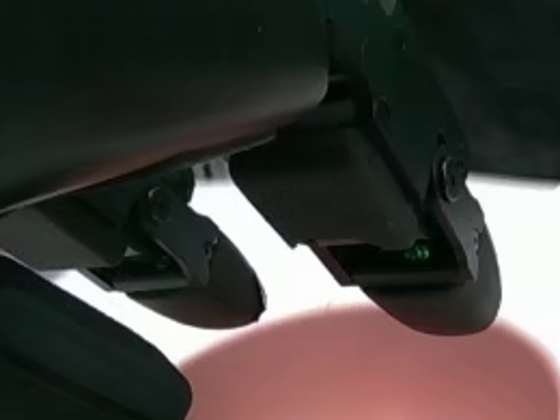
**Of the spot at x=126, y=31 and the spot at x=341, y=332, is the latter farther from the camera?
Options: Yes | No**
Yes

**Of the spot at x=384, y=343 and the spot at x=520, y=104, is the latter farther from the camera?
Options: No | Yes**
Yes

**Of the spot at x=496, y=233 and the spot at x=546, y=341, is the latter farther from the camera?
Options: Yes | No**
No

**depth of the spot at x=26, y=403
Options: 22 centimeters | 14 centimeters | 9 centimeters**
9 centimeters

